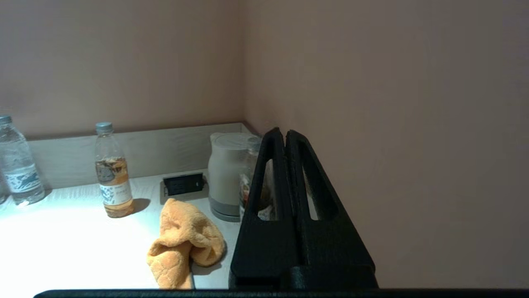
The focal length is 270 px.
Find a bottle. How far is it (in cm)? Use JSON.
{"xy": [110, 162], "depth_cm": 60.4}
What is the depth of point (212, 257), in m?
0.51
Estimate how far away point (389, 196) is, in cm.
32.9
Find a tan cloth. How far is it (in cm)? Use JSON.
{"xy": [191, 238], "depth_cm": 46.8}
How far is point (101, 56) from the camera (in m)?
0.69
